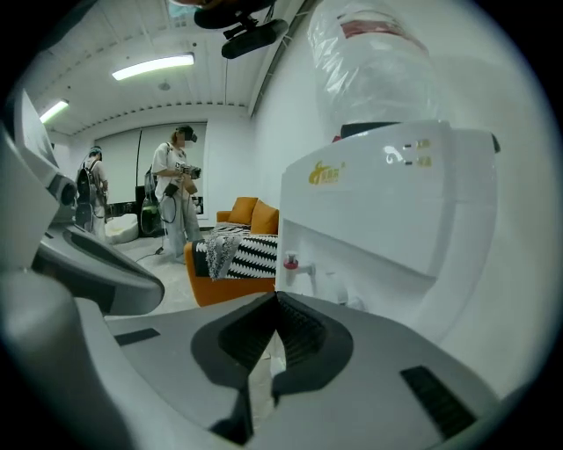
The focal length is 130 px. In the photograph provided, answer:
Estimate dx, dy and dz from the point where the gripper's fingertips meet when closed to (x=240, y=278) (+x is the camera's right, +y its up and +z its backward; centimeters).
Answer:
(-18.9, -20.3, -50.7)

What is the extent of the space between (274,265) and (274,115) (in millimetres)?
1606

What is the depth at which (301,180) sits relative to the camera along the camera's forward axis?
188mm

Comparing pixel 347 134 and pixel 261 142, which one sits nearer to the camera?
pixel 347 134

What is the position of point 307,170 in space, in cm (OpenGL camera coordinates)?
(3.7, 7.8, -17.2)

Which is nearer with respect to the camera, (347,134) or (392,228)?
(392,228)

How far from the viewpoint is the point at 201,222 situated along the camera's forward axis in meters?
2.741

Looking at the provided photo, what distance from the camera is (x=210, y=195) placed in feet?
8.647

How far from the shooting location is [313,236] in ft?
0.728

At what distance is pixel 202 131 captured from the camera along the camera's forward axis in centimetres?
233.1

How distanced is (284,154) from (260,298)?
3.946 feet

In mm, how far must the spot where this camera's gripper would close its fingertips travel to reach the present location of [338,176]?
123

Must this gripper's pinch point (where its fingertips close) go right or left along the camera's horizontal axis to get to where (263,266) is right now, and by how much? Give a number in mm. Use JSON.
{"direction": "left", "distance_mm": 77}

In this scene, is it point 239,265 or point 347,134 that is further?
point 239,265

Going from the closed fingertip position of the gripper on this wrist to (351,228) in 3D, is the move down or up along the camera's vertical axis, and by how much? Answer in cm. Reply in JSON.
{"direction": "up", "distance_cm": 5.1}

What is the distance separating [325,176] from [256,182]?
7.249 feet

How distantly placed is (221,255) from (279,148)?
3.650 feet

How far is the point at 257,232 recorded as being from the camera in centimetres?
108.9

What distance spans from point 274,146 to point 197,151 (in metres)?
2.213

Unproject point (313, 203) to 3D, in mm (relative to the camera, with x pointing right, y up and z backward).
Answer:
(42, 29, -161)

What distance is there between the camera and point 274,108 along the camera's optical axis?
1.287 meters

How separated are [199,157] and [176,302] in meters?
2.861

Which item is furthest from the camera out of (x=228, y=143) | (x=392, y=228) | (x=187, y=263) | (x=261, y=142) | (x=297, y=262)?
(x=228, y=143)

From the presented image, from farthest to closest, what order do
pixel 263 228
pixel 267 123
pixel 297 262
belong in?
pixel 267 123 → pixel 263 228 → pixel 297 262

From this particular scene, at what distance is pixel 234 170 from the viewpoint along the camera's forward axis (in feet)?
8.560

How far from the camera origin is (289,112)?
0.946 metres

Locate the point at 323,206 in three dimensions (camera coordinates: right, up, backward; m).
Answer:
(0.049, 0.022, -0.144)
